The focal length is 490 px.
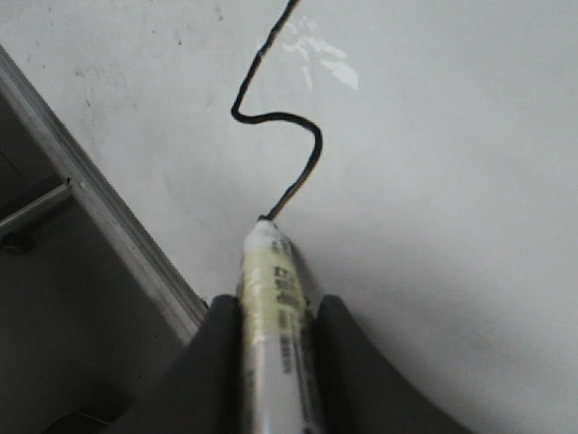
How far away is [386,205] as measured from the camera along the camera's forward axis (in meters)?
0.150

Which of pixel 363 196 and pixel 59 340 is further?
pixel 59 340

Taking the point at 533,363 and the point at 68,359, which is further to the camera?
the point at 68,359

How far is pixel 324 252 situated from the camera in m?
0.165

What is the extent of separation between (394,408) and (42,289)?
1280mm

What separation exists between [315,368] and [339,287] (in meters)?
0.081

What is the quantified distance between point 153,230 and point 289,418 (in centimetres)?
15.1

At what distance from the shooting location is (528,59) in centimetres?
12.5

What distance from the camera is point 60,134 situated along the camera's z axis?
249mm

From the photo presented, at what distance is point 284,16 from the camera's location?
6.55 inches

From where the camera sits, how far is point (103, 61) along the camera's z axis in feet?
0.739

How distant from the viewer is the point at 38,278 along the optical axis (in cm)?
119.6

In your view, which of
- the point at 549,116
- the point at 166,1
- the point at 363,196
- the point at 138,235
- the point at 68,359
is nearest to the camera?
the point at 549,116

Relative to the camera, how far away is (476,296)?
0.137m

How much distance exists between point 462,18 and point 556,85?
31 millimetres

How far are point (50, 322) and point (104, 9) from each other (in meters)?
1.106

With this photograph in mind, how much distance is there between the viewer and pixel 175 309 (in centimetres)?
20.4

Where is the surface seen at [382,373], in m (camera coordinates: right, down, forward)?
(0.015, 0.026, 0.082)

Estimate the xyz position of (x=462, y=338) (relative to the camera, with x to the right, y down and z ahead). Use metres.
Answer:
(0.049, 0.034, 0.141)

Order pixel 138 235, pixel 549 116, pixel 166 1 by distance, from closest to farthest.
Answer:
pixel 549 116 < pixel 166 1 < pixel 138 235

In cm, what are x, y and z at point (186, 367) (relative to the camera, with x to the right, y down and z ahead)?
(-1.7, 2.6, 8.4)

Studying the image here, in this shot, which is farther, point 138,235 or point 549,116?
point 138,235
